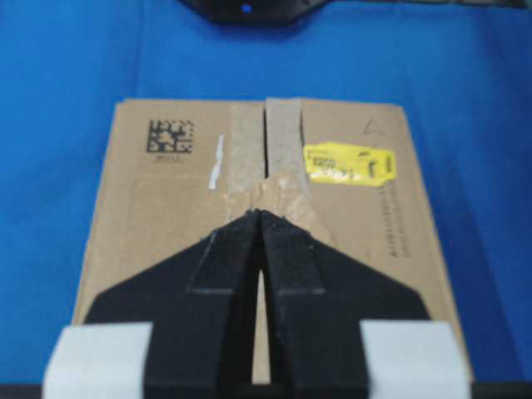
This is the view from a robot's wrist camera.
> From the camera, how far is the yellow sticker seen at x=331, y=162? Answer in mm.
around 353mm
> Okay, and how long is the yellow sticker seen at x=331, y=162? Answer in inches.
around 2.4in
